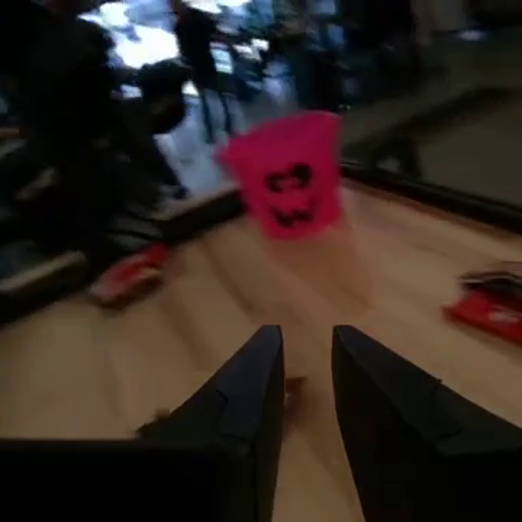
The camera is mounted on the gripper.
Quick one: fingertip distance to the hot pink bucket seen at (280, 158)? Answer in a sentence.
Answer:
The gap is 44.7 cm.
